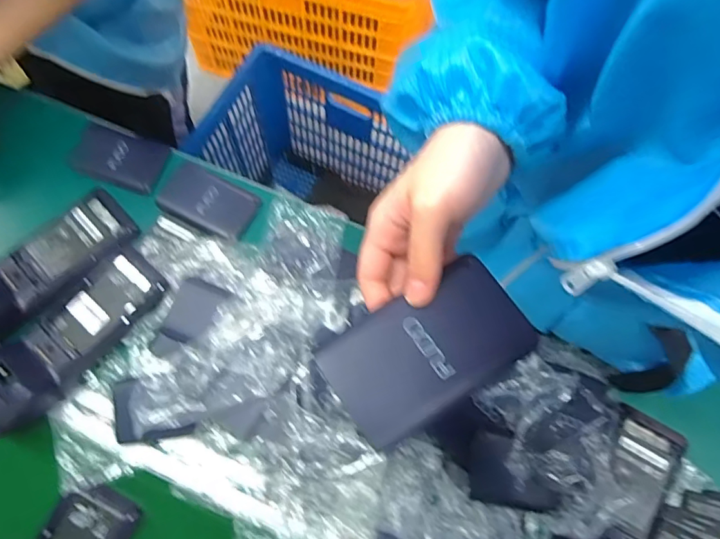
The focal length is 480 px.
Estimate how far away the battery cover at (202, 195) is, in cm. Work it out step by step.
Edges: (165, 180), (250, 225)
Physical size ≈ 11.6 cm
Size in pixels = √((250 − 165)² + (225 − 180)²) = 96 px
Depth = focal length × physical size / size in pixels = 480 × 11.6 / 96 = 58.0 cm
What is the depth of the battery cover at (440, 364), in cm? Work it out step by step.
Edges: (342, 409), (509, 296)
Physical size ≈ 11.4 cm
Size in pixels = √((509 − 342)² + (409 − 296)²) = 202 px
Depth = focal length × physical size / size in pixels = 480 × 11.4 / 202 = 27.1 cm
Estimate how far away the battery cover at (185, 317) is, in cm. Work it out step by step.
Edges: (210, 283), (161, 357)
Physical size ≈ 9.7 cm
Size in pixels = √((210 − 161)² + (357 − 283)²) = 89 px
Depth = focal length × physical size / size in pixels = 480 × 9.7 / 89 = 52.3 cm
